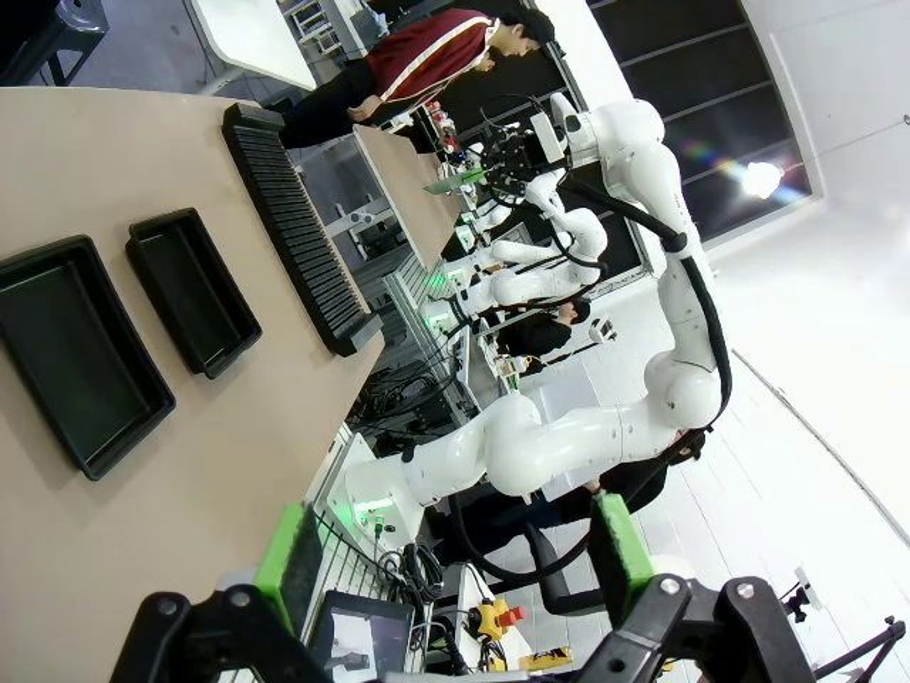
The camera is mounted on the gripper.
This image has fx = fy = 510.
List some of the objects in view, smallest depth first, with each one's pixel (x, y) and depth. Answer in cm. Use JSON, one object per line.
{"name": "black plastic tray", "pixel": [66, 330], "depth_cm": 36.2}
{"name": "black plastic tray", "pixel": [181, 271], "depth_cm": 55.8}
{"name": "black slotted rack", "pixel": [295, 228], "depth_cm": 86.3}
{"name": "white table", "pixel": [255, 36], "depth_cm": 105.4}
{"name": "white table", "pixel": [472, 588], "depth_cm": 118.2}

